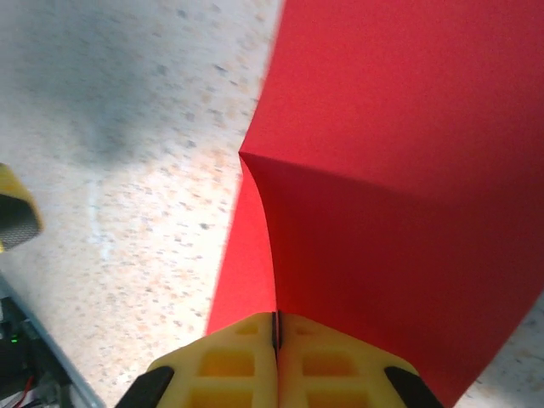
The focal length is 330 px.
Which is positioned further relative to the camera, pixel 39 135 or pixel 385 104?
pixel 39 135

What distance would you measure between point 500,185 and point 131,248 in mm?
186

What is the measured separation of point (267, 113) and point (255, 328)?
0.238 ft

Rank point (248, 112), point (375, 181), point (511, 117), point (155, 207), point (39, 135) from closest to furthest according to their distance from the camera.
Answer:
point (511, 117) < point (375, 181) < point (248, 112) < point (155, 207) < point (39, 135)

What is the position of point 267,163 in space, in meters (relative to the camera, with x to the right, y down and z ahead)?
(-0.002, -0.016, 0.120)

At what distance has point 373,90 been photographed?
0.093m

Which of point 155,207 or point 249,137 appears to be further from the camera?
point 155,207

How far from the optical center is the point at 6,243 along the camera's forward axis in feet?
0.452

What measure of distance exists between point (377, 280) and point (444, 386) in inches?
1.29

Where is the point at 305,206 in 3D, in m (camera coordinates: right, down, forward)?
(0.011, 0.000, 0.112)

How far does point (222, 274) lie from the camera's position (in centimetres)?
14.7

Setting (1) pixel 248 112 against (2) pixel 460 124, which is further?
(1) pixel 248 112

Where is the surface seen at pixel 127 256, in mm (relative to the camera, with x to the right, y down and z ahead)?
(-90, 30, 204)

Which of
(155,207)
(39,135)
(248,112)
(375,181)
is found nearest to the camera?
(375,181)

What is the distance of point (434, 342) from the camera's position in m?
0.091

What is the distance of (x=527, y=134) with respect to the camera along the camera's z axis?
2.84 inches

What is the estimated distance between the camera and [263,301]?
0.134m

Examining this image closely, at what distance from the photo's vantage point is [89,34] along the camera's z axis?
0.192 m

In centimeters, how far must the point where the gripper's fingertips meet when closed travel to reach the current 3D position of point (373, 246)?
3.7

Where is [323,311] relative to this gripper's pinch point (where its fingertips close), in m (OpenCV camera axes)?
(0.015, 0.000, 0.018)

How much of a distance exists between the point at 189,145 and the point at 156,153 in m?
0.027

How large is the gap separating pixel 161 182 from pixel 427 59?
0.426ft

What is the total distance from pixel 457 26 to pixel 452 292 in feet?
0.215

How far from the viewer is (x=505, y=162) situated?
2.97 inches

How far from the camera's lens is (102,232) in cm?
22.1

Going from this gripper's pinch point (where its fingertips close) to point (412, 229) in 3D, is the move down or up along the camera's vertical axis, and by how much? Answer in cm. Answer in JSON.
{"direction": "up", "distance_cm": 2.8}

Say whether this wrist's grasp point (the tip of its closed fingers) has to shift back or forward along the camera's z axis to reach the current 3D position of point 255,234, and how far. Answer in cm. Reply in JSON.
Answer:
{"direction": "forward", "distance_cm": 3.8}
